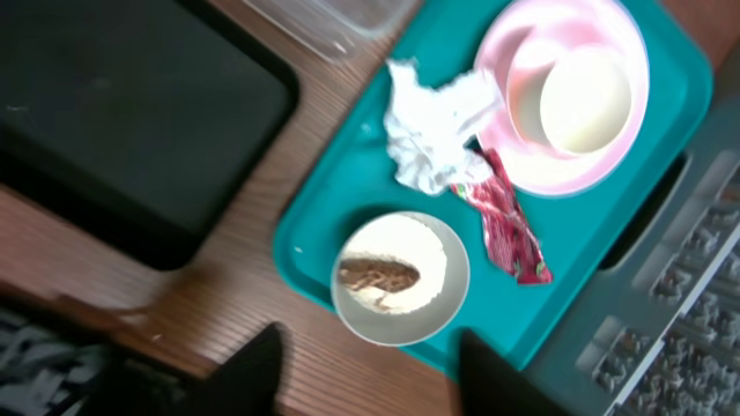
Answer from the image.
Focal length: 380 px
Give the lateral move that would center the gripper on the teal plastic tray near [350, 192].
left: 0.018 m
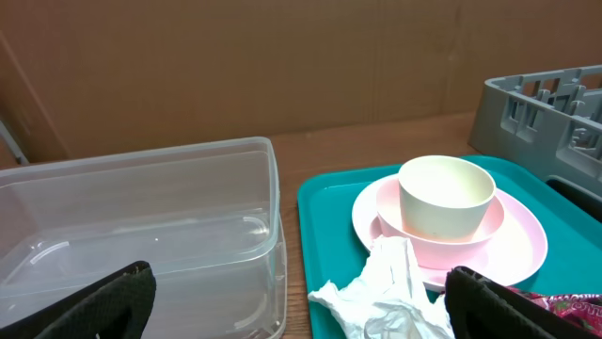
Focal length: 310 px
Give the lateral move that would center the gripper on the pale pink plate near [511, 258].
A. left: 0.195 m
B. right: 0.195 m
B.
